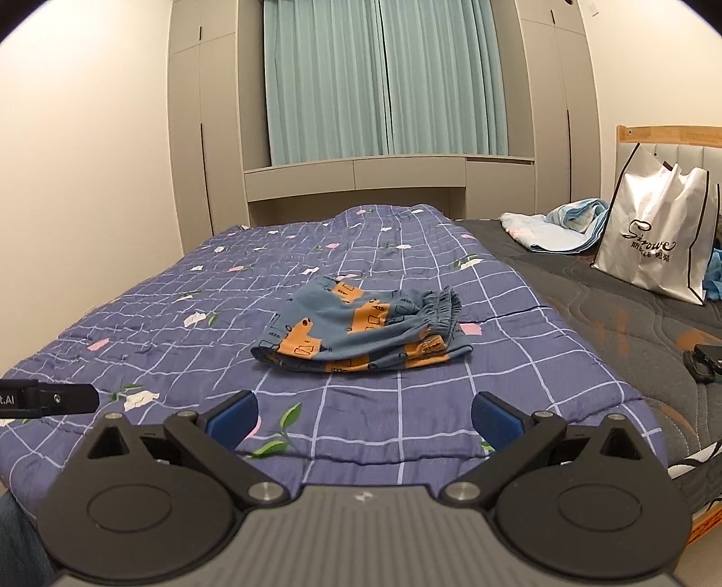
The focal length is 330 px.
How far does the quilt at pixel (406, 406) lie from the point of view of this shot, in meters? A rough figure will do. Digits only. 0.28
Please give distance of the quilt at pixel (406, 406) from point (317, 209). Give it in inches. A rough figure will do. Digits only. 79
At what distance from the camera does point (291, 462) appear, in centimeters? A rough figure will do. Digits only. 22
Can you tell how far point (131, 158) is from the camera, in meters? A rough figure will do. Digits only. 1.45
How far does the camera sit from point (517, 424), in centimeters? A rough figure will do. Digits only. 9
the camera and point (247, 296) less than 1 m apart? Yes
